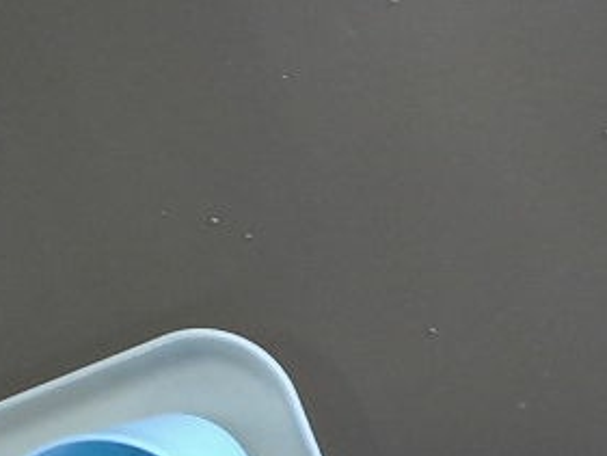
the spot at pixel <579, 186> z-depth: 32.7 centimetres
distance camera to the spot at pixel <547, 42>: 32.8 centimetres
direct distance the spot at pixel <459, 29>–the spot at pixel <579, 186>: 6.5 centimetres
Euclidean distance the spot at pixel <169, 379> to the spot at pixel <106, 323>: 3.0 centimetres
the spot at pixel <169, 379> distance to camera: 34.4 centimetres
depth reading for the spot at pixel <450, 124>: 33.2 centimetres
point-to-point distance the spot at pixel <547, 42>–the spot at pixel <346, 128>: 7.1 centimetres
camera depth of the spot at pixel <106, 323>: 34.9 centimetres
